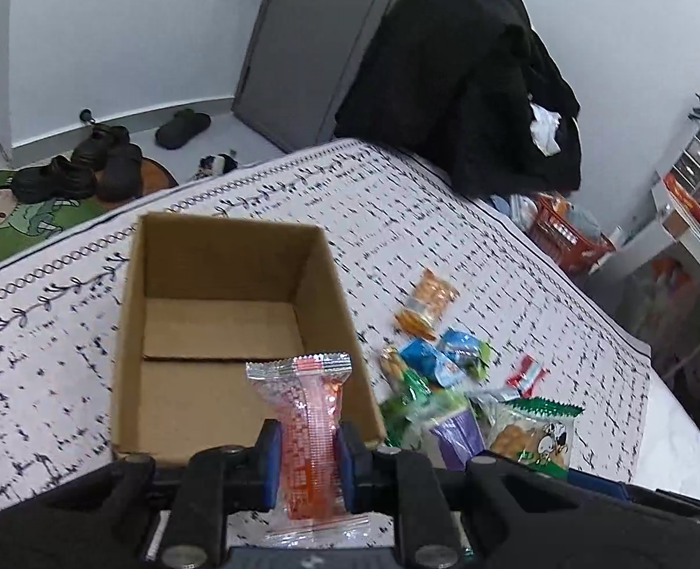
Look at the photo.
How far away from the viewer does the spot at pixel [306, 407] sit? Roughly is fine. Approximately 140 millimeters.
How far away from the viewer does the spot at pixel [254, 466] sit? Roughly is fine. Approximately 96 millimeters.
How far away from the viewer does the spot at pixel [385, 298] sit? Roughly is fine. Approximately 487 millimeters.
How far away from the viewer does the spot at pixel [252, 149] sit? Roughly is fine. Approximately 1541 millimeters.
